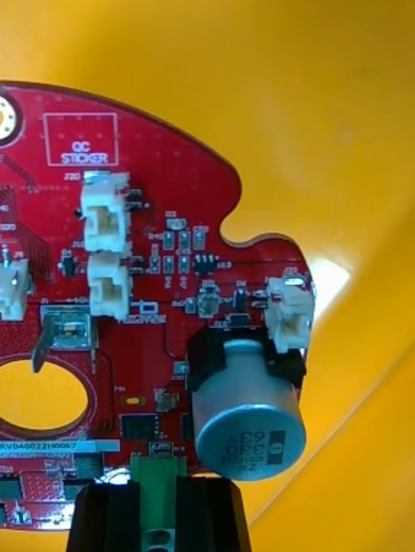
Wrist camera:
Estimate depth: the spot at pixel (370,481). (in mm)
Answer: About 214 mm.
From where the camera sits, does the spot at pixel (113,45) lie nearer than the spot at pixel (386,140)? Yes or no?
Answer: Yes.
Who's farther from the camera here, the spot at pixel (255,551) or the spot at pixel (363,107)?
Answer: The spot at pixel (255,551).
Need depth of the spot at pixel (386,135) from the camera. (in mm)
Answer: About 181 mm.
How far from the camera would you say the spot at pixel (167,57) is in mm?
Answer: About 158 mm.
